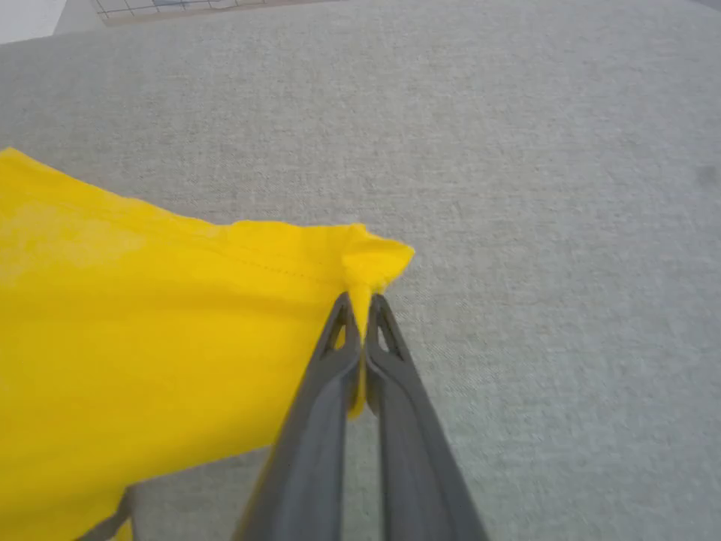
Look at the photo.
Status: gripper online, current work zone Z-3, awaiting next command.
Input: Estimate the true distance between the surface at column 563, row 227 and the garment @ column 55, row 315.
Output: 8 in
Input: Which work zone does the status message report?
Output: The status message reports work zone Z-3.
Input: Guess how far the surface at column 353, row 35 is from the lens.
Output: 8 in
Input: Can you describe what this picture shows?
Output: Two dark gripper fingers hold a corner of bright yellow fabric above a plain grey surface, with a bit of a white area with thin lines visible at the top left.
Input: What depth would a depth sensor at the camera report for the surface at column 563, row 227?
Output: 6 in
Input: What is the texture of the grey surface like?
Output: It has a fine, speckled texture.
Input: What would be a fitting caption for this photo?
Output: A gripper pinches the edge of a yellow fabric item over a grey surface.
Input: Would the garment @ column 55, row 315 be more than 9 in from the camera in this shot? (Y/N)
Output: N
